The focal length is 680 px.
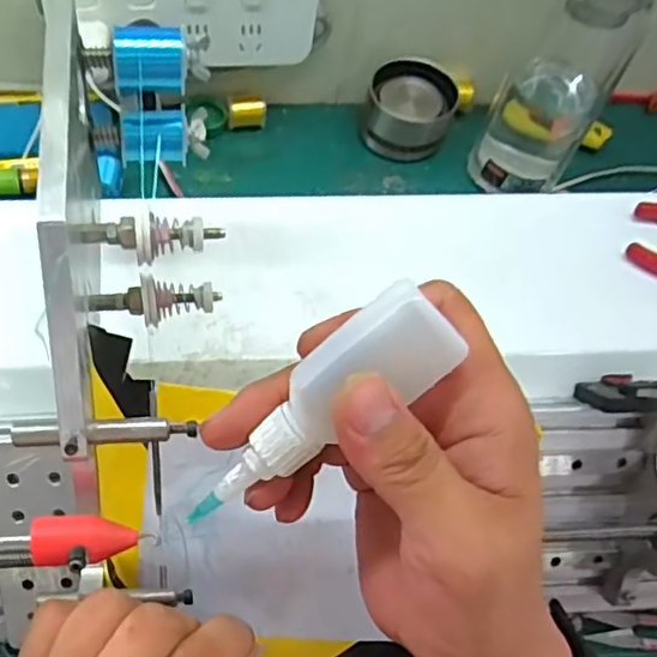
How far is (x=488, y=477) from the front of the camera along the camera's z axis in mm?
227

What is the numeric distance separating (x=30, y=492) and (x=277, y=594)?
0.135 m

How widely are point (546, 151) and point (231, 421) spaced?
49.6cm

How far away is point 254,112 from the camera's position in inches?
25.30

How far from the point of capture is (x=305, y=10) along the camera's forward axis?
0.593 meters

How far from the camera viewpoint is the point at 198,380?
0.356m

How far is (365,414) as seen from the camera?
21.7 centimetres

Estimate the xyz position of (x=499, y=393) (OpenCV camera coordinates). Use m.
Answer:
(0.054, 0.025, 0.237)

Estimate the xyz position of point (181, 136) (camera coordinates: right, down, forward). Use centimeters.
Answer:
(-7.2, -8.5, 33.7)

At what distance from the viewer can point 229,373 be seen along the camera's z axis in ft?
1.179

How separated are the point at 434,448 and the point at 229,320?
0.180 m

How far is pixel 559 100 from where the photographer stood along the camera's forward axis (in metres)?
0.635

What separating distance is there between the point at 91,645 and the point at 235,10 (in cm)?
50.7

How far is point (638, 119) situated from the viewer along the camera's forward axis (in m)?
0.765

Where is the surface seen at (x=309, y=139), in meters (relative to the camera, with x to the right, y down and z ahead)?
(-0.025, -0.159, 0.669)

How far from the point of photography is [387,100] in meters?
0.655

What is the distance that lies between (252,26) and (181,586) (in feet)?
1.490
